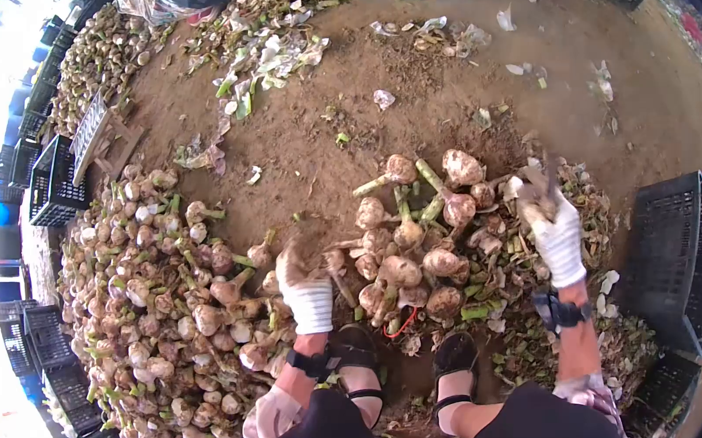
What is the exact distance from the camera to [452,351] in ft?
1.369

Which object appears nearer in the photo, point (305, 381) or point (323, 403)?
point (323, 403)

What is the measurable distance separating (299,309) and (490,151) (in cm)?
42.1

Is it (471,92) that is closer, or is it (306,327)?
(306,327)

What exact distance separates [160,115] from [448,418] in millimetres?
1033

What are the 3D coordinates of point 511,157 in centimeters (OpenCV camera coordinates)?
(29.9, -11.4, 42.7)

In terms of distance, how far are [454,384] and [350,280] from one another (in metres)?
0.285

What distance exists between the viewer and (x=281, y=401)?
10.97 inches

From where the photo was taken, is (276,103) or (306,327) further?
(276,103)

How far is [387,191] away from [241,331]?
38.7 centimetres

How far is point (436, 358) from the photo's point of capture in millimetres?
422

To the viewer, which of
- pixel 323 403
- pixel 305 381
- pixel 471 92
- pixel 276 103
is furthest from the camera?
pixel 276 103

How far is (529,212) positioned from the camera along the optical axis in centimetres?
28.2

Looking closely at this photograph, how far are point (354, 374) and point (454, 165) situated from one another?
1.321 ft

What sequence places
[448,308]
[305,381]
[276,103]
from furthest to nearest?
1. [276,103]
2. [448,308]
3. [305,381]

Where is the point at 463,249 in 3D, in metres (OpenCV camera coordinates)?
(0.195, 0.054, 0.437)

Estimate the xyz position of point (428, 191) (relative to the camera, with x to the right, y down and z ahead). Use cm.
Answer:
(13.8, -4.9, 46.5)

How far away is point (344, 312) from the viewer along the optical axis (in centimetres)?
48.4

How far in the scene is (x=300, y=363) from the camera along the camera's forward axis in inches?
11.95

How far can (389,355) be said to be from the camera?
463 millimetres

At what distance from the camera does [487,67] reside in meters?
0.426

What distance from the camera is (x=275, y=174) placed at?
0.533 m

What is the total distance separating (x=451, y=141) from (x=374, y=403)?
0.486 metres
